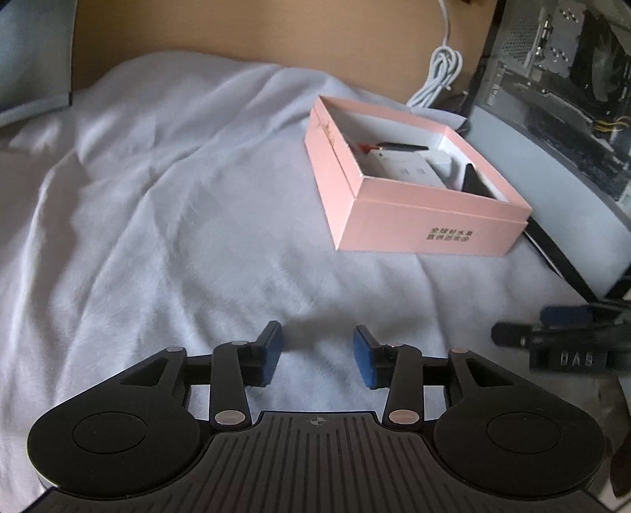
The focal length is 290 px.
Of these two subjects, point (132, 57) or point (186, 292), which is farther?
point (132, 57)

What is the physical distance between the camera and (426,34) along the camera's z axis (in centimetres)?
34.8

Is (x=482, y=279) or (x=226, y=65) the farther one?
(x=226, y=65)

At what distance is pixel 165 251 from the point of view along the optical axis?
19.3 centimetres

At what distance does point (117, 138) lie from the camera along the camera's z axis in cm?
26.7

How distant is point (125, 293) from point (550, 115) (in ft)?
1.57

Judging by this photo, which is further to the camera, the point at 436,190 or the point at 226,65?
the point at 226,65

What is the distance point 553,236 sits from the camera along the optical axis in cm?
27.5

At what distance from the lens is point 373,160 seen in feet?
0.88

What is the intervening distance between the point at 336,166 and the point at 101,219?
8.06 inches

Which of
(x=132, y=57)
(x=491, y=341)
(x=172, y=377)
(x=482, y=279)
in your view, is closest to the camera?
(x=172, y=377)

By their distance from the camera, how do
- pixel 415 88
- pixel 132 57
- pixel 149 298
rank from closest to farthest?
1. pixel 149 298
2. pixel 132 57
3. pixel 415 88

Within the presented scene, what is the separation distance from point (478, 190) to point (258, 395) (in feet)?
0.96

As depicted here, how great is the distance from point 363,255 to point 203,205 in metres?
0.14

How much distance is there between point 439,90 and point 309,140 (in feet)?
0.79

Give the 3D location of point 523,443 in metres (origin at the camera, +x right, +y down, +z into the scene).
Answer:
(0.046, 0.040, 0.044)

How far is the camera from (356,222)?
0.699 feet

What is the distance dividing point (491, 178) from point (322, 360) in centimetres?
28.3

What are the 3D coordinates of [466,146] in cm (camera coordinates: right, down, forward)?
(19.4, -14.8, 32.9)

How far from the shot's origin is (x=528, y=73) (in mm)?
293

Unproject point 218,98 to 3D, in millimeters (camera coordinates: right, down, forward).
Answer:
(-118, -196, 304)

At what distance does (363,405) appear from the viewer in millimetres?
147

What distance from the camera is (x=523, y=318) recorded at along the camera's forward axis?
218mm
